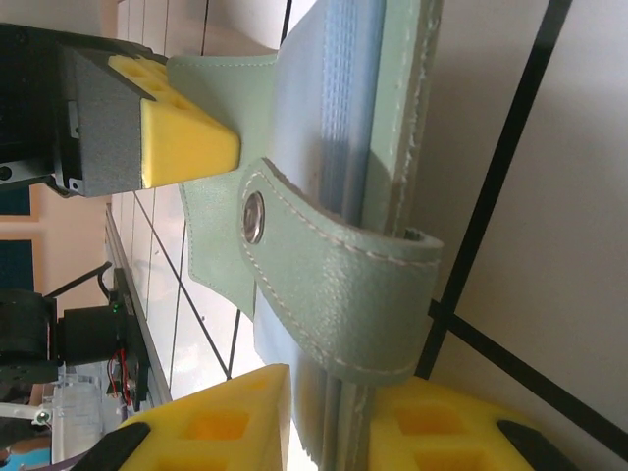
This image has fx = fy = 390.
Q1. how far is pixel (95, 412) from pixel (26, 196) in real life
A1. Around 43.4 cm.

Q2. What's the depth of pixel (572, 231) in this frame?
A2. Around 6.3 cm.

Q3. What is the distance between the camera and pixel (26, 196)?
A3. Around 61.3 cm.

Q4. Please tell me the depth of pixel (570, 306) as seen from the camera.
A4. Around 6.3 cm.

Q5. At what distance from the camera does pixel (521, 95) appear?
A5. Around 6.9 cm.

